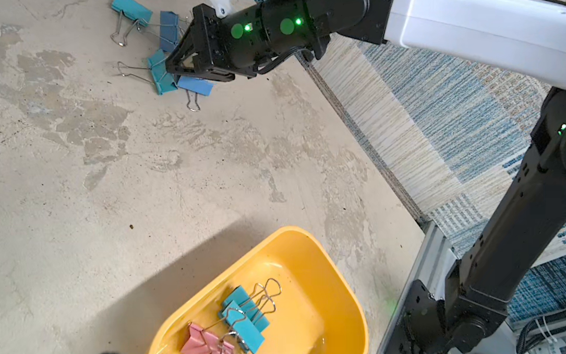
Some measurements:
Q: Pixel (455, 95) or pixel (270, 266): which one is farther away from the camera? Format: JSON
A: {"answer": "pixel (455, 95)"}
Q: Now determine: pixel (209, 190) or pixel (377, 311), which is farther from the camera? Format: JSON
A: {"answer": "pixel (377, 311)"}
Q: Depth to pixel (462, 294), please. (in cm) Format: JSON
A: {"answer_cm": 45.0}
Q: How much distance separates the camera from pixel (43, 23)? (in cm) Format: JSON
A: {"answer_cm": 41.9}
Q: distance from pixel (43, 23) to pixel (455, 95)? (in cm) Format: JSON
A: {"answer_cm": 67.2}
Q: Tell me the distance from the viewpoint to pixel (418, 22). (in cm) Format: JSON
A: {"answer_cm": 31.3}
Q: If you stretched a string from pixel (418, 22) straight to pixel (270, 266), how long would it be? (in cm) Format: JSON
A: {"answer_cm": 30.6}
